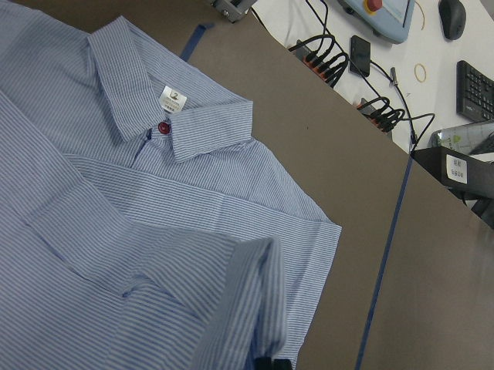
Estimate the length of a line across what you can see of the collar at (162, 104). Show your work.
Real size ≈ 15.3 cm
Edge pixels: (95, 60), (225, 146)
Apparent size = sqrt((225 - 95)^2 + (146 - 60)^2) = 156 px
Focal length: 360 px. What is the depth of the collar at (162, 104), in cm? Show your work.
Distance from the camera = focal length * real size / apparent size = 360 * 15.3 / 156 = 35.3 cm
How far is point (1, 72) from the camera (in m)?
0.298
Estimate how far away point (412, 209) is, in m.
0.595
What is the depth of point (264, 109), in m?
0.446
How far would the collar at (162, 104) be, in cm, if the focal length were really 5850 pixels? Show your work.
Distance from the camera = focal length * real size / apparent size = 5850 * 15.3 / 156 = 573.8 cm
